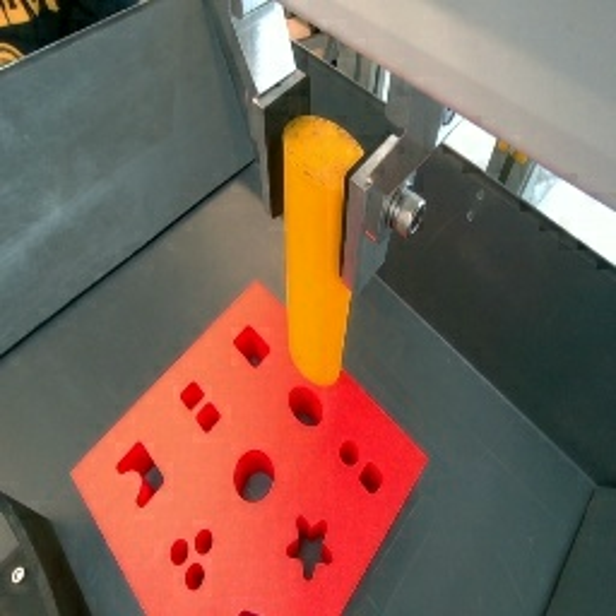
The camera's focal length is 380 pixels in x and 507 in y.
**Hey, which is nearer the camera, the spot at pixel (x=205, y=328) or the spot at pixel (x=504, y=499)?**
spot at pixel (x=504, y=499)

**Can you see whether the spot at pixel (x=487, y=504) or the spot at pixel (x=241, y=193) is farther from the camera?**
spot at pixel (x=241, y=193)

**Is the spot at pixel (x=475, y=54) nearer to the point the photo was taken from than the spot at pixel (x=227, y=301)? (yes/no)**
Yes.

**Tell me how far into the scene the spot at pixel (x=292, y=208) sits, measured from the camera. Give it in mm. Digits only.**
137

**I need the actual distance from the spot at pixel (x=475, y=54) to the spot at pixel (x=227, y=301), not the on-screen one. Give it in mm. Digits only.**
430

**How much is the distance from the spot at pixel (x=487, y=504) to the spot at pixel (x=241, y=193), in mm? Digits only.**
431

